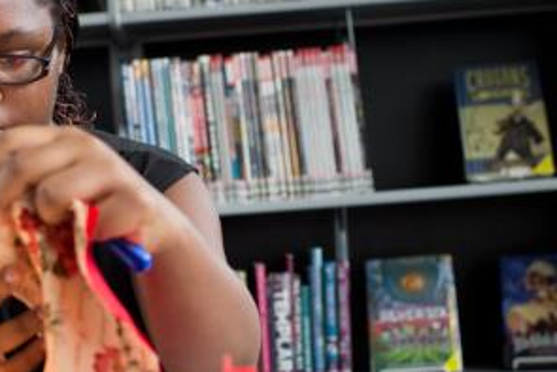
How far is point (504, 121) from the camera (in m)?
2.418
